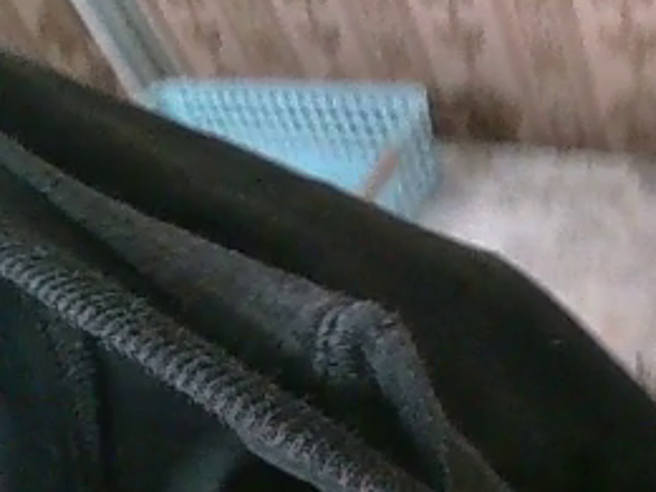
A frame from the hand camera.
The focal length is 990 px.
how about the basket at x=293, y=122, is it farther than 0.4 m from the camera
yes
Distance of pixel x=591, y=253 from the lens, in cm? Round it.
around 67 cm
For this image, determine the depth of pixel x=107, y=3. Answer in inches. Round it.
around 37 in
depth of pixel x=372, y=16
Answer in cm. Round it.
around 79 cm
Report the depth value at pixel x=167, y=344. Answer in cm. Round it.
around 10 cm
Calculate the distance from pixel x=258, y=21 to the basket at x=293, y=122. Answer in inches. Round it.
around 4 in
